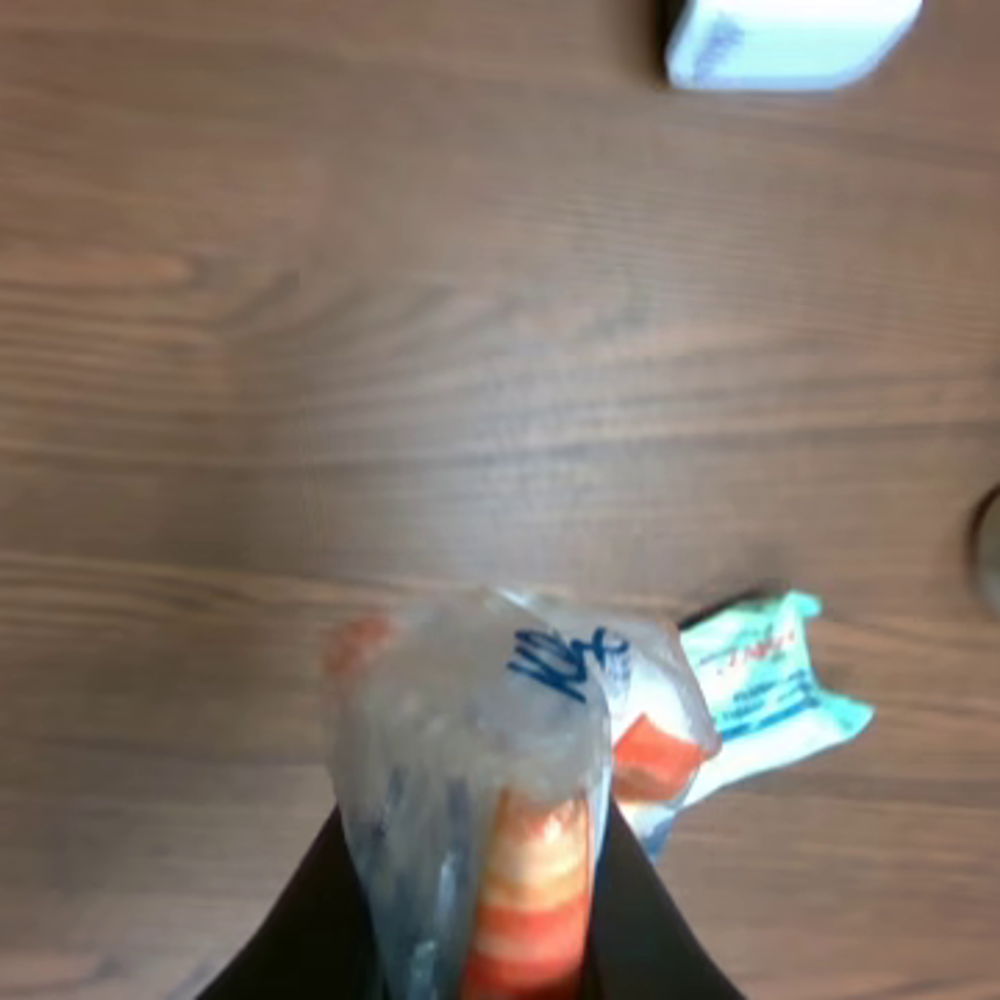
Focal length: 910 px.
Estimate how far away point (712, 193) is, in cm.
38.6
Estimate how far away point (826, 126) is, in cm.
39.2
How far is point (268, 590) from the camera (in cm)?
36.6
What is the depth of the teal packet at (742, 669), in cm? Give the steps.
Real size ≈ 6.8 cm
Edges: (719, 613), (781, 765)
Size in pixels = √((781 − 719)² + (765 − 613)²) = 164 px
Depth = focal length × real size / size in pixels = 910 × 6.8 / 164 = 37.7 cm
